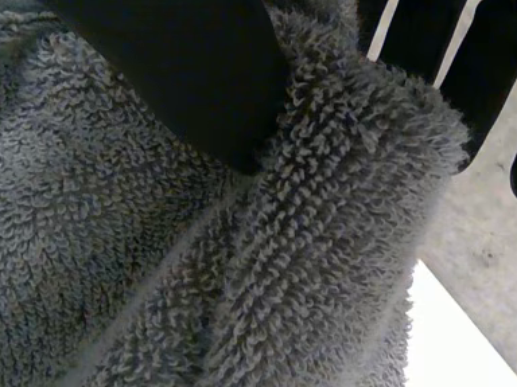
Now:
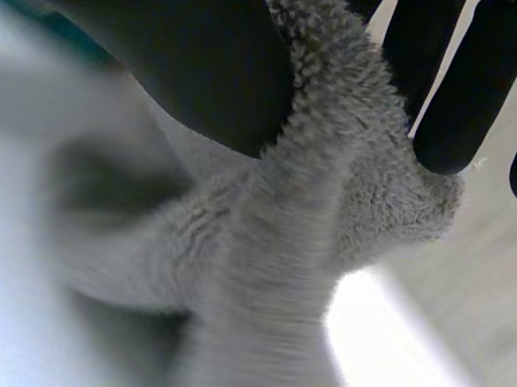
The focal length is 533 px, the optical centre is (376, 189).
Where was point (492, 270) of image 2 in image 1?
[477, 197]
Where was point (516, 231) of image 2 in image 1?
[497, 163]
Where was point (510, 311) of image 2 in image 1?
[493, 230]
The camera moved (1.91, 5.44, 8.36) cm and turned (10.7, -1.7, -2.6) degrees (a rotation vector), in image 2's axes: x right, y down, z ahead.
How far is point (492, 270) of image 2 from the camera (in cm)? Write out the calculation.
In image 1: (477, 197)
Lens distortion: small
With the camera's turn undone = (477, 197) rotated by (-10.7, 1.7, 2.6) degrees = (493, 303)
Parallax in y = 303 − 270 = 33 px
Pixels from centre = 303 − 189 = 114 px
Depth = (focal length × move down − pixels from centre × move ahead) / parallax = (533 × 5.44 − 114 × 8.36) / 33 = (2899.52 − 953.04) / 33 = 1946.48 / 33 = 59.0 cm
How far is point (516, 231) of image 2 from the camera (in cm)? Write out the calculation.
In image 1: (497, 163)
Lens distortion: small
With the camera's turn undone = (497, 163) rotated by (-10.7, 1.7, 2.6) degrees = (514, 269)
Parallax in y = 269 − 231 = 38 px
Pixels from centre = 269 − 189 = 80 px
Depth = (focal length × move down − pixels from centre × move ahead) / parallax = (533 × 5.44 − 80 × 8.36) / 38 = (2899.52 − 668.8) / 38 = 2230.72 / 38 = 58.7 cm
